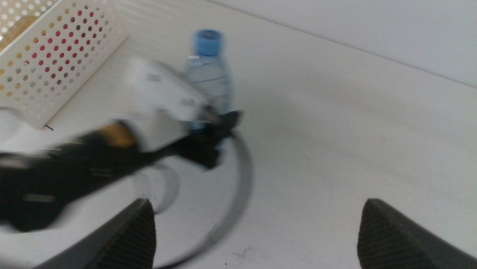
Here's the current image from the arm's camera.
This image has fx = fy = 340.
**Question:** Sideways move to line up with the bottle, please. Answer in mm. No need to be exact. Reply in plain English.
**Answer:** Measured sideways from the fingers, the position of the bottle is 47 mm left.

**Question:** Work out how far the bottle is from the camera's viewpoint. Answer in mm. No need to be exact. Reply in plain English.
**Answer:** Looking through the camera, the bottle is about 437 mm away.

